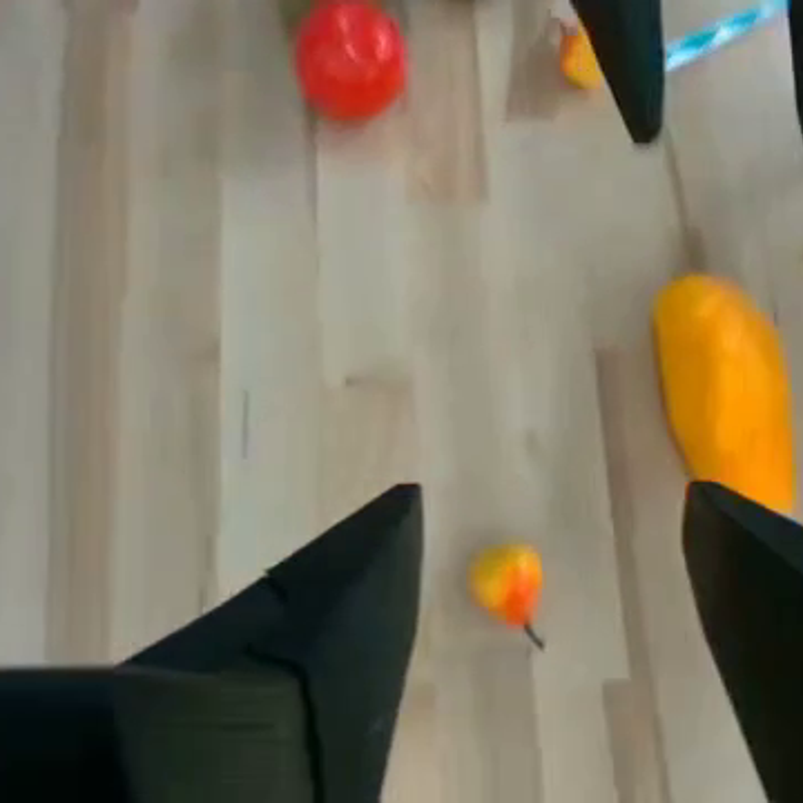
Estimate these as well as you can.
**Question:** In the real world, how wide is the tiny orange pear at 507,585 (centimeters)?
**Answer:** 2.9 centimeters

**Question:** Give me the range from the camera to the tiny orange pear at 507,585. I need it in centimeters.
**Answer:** 30.2 centimeters

